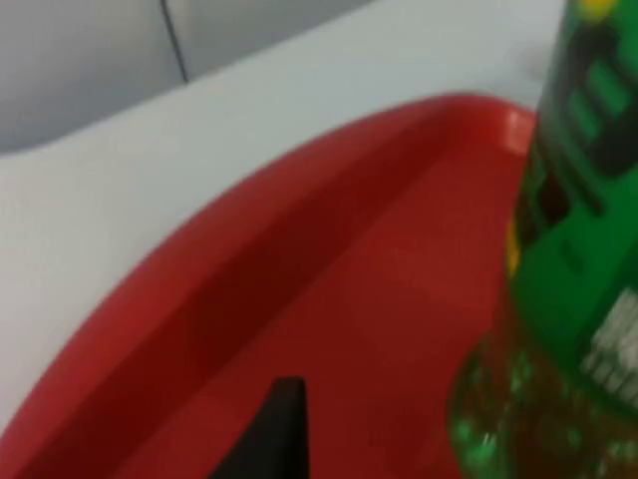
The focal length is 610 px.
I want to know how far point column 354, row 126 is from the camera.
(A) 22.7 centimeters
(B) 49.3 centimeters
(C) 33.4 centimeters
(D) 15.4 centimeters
A
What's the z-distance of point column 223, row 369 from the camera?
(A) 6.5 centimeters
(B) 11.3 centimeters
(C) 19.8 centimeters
C
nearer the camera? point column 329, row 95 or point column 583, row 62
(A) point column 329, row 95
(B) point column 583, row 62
B
